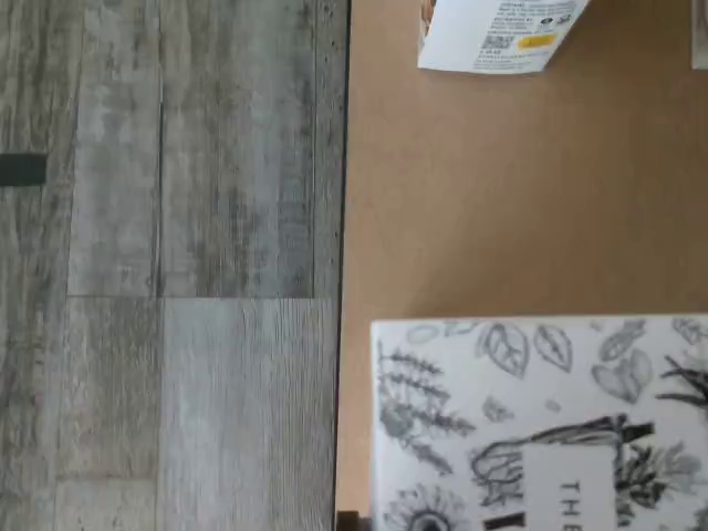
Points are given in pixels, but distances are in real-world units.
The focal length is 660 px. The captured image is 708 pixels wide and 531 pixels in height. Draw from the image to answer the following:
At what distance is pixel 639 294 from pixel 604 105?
0.088 metres

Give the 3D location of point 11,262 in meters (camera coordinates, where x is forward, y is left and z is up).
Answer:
(0.370, 0.194, 0.008)

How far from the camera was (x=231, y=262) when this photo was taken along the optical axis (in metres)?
0.373

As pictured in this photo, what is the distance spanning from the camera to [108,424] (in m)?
0.361

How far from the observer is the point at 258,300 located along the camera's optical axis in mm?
371

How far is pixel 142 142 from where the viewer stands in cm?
37.9

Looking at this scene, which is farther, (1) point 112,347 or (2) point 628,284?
(1) point 112,347

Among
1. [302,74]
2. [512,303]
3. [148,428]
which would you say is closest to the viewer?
[512,303]

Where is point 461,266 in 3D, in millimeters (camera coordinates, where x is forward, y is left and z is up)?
(301, -44, 5)

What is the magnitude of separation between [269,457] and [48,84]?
24.4 cm

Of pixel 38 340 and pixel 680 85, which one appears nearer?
pixel 680 85

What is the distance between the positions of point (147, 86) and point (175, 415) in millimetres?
186

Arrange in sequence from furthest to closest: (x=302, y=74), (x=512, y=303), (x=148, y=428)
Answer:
1. (x=302, y=74)
2. (x=148, y=428)
3. (x=512, y=303)

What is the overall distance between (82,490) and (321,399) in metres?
0.134

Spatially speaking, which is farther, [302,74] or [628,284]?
[302,74]

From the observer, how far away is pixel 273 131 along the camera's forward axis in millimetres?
382

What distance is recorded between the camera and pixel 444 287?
0.984ft

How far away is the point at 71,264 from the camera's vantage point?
0.370m

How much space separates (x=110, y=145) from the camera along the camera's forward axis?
37.8 cm

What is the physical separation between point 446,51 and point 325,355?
17.1 centimetres

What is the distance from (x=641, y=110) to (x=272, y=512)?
27.3 cm

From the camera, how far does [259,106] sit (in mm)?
384

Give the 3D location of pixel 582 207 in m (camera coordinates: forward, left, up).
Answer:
(0.305, -0.100, 0.032)
